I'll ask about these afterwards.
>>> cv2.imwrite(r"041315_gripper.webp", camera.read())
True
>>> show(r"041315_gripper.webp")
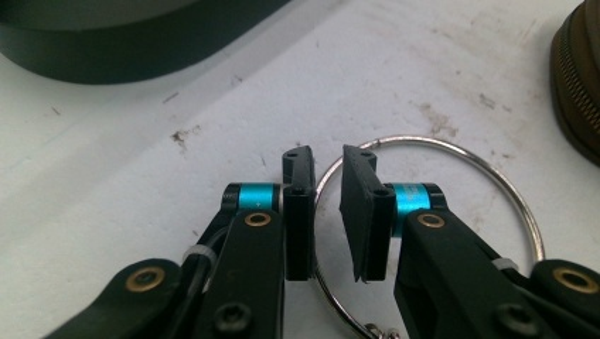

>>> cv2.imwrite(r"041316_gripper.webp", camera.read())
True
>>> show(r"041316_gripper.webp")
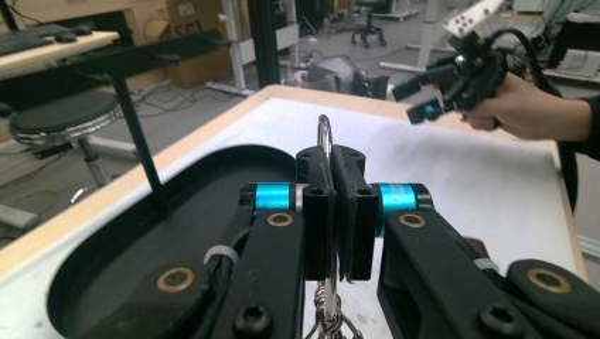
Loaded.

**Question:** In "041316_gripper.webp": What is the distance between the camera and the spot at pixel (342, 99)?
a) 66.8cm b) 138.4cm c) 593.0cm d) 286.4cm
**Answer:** a

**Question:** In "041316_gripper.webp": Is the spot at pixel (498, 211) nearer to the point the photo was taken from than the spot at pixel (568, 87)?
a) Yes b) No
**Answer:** a

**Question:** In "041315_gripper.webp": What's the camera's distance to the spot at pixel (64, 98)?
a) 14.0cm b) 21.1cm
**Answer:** a

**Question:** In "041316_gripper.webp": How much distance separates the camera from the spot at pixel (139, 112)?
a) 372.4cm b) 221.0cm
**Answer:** b

